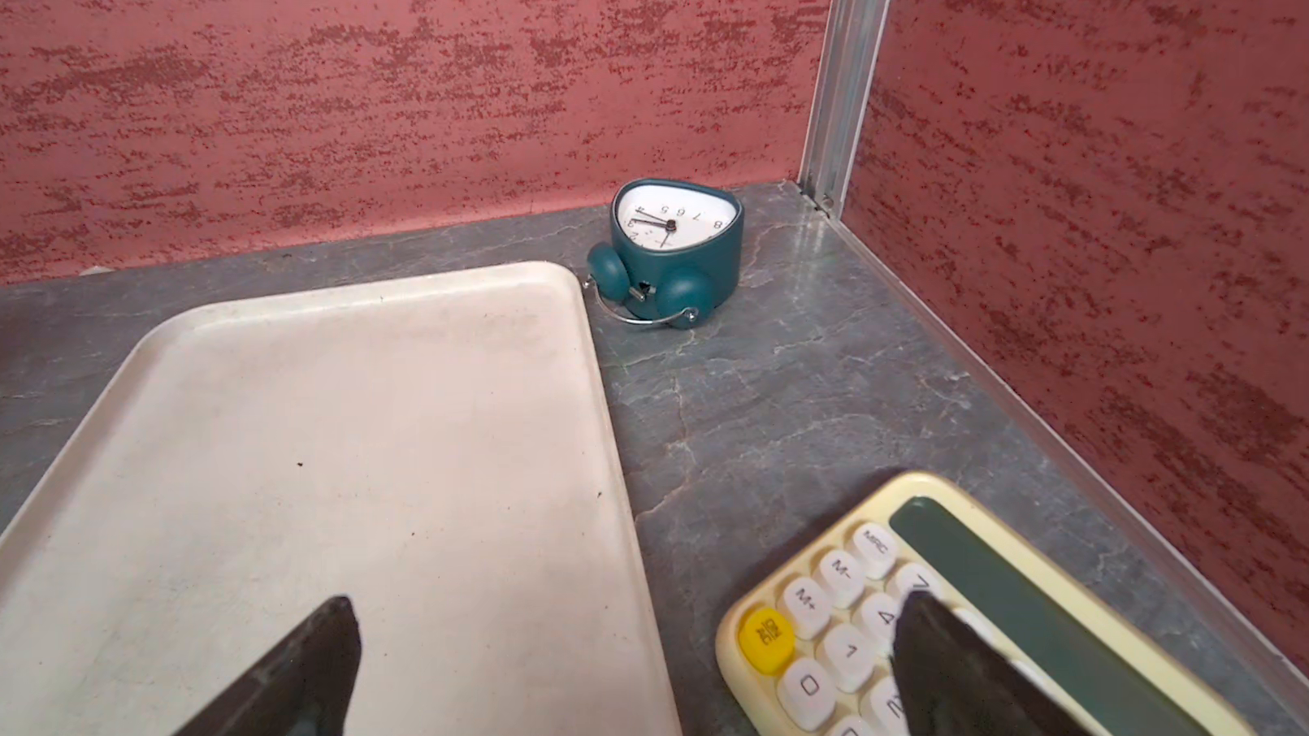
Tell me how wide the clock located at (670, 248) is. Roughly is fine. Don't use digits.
Nine centimetres
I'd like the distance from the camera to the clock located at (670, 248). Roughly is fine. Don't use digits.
Thirty-three centimetres
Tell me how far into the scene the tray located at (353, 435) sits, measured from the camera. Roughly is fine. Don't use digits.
Twenty-nine centimetres
